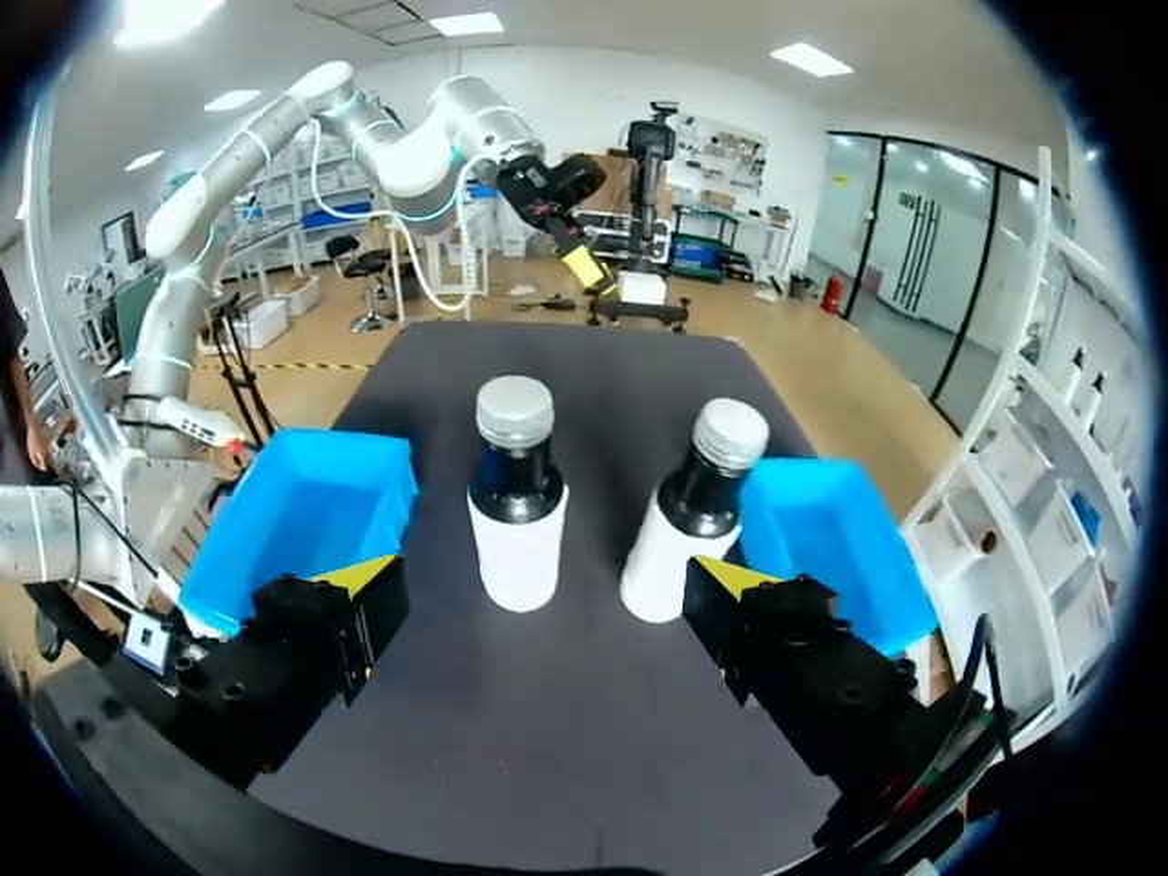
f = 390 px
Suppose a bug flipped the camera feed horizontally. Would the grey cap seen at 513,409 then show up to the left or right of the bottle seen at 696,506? Right
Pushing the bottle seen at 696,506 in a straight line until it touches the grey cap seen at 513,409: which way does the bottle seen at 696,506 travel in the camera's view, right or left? Left
